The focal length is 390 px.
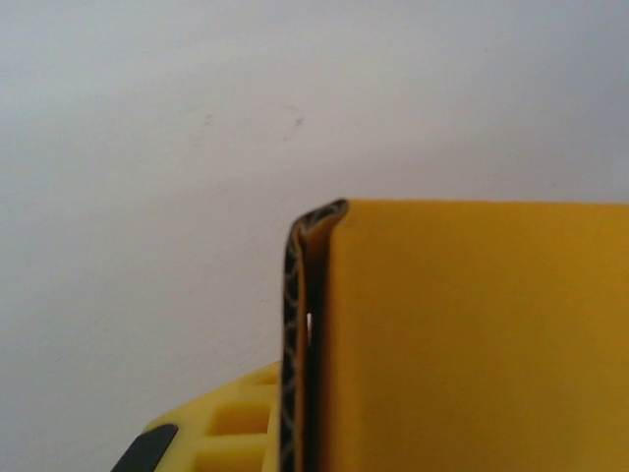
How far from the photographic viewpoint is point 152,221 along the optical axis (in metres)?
0.139

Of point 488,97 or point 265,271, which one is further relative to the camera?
point 488,97

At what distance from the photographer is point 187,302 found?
0.419 feet

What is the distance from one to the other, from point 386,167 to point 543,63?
0.386ft

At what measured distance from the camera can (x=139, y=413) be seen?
0.367ft

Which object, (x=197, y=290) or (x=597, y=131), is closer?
(x=197, y=290)

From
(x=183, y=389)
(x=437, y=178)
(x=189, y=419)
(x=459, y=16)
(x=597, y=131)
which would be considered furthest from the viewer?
(x=459, y=16)

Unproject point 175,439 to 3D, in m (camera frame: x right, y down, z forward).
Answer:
(-0.021, 0.031, 0.059)

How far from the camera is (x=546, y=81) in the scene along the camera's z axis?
195 millimetres

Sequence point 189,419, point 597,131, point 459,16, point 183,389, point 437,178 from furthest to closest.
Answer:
point 459,16, point 597,131, point 437,178, point 183,389, point 189,419

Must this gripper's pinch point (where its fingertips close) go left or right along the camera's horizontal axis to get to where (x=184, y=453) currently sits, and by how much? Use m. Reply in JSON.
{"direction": "left", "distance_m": 0.020}

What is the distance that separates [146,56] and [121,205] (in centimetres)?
7.8

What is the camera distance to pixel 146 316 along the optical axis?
0.408 feet

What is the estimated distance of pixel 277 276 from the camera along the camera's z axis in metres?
0.135

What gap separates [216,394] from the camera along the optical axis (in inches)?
2.88

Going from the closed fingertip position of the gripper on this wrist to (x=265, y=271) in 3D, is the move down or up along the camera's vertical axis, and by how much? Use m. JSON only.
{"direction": "up", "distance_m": 0.022}

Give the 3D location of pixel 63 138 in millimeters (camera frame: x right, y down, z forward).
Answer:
(-98, -39, 151)

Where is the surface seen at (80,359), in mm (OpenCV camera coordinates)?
(-71, 38, 117)

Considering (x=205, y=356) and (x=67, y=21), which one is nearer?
(x=205, y=356)

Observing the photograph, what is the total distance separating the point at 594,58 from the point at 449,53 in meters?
0.083

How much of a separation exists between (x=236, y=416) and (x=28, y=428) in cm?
7.8

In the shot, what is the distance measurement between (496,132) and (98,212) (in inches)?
6.74

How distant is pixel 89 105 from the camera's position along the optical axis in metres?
0.159

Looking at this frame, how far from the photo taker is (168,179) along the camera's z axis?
5.80 inches

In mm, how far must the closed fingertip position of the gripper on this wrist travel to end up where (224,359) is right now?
41

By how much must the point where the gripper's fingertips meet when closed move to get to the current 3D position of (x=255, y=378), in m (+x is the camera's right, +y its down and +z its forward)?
(-0.014, -0.005, -0.012)
